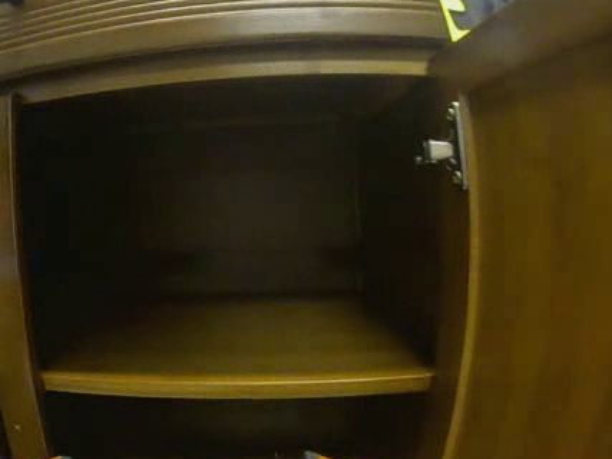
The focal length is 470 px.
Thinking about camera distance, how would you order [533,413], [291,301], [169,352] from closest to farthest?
1. [533,413]
2. [169,352]
3. [291,301]

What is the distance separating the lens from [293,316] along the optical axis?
45.9 centimetres

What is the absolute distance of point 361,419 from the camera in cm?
57.3

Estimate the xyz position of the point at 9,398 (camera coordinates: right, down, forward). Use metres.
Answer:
(-0.195, 0.129, 0.241)

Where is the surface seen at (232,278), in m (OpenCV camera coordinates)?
(-0.098, 0.076, 0.614)

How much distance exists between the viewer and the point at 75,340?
1.164 ft

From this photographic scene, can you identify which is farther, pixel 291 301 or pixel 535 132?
pixel 291 301

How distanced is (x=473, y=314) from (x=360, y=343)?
13.6cm

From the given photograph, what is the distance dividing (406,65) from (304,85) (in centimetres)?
7.6

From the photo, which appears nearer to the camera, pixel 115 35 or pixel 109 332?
pixel 115 35

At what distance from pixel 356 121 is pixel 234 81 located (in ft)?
1.11

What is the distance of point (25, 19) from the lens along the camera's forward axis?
23.2 centimetres

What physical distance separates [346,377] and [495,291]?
11.9 centimetres

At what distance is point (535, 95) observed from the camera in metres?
0.17

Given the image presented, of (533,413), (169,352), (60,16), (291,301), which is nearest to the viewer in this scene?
(533,413)

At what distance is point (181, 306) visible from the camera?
50.8cm

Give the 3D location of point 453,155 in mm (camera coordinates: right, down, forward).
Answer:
(87, -48, 253)

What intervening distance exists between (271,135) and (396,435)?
0.44m

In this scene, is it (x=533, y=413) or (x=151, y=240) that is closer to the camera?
(x=533, y=413)

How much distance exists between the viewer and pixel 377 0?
0.837 feet

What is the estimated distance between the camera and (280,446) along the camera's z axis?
64.3 cm

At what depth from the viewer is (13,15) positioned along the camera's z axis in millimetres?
231

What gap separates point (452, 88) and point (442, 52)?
26 mm
